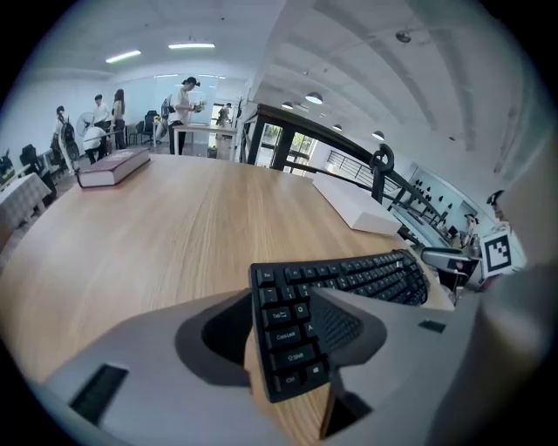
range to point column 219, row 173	376 mm.
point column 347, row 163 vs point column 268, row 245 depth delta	6350 mm.
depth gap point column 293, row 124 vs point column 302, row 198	125 mm.
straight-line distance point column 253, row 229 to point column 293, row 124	572 mm.
